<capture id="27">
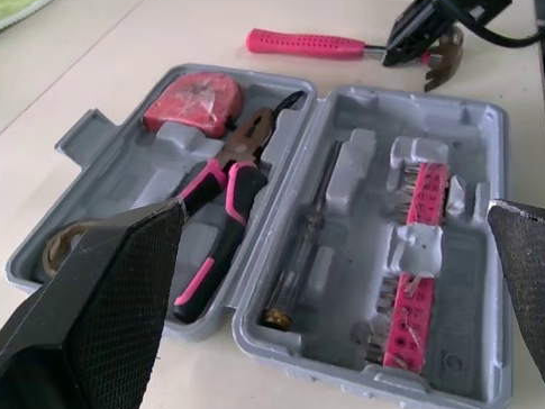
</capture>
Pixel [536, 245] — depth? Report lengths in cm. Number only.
8.2
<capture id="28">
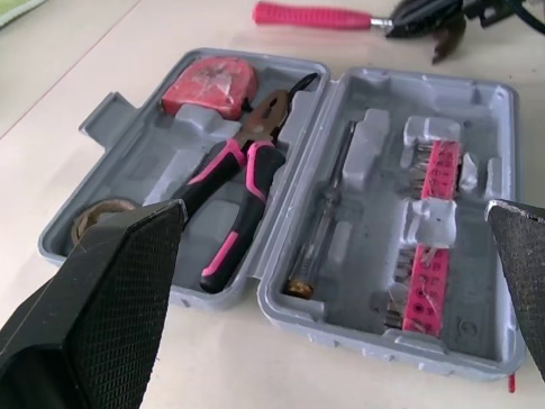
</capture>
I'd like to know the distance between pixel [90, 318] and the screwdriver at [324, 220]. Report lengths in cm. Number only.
19.2
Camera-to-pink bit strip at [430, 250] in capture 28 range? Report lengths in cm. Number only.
21.9
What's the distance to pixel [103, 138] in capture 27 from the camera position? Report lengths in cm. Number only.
29.5
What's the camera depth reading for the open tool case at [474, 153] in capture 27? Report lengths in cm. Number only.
27.2
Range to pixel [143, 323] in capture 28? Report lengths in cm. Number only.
7.9
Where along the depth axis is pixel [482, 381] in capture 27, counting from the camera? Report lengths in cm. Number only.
18.7
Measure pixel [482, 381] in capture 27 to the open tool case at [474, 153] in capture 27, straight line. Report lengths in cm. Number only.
14.2
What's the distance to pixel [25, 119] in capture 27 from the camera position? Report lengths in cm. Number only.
35.6
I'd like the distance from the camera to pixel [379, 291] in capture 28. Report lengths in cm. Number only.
22.6
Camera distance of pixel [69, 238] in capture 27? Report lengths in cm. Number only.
26.0
